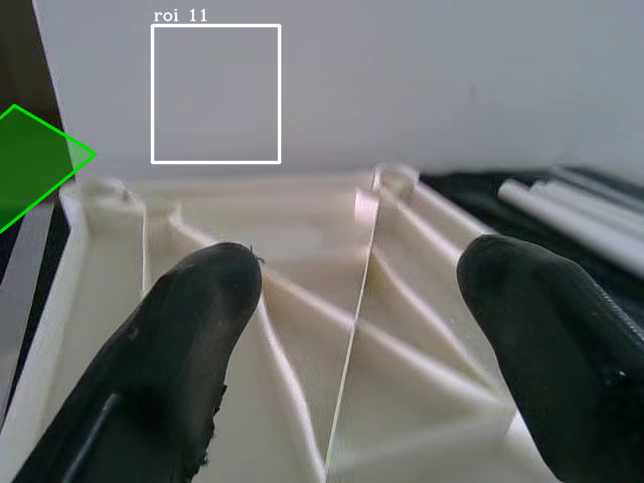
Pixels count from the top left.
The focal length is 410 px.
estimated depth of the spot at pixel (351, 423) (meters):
0.204
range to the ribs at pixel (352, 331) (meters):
0.263
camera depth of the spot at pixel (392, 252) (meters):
0.397
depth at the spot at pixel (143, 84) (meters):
0.445
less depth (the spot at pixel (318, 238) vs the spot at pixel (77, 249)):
spot at pixel (77, 249)
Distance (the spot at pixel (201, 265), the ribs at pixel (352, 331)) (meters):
0.193
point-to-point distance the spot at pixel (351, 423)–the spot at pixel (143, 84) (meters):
0.415
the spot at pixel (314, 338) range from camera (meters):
0.260
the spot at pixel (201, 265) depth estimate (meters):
0.082
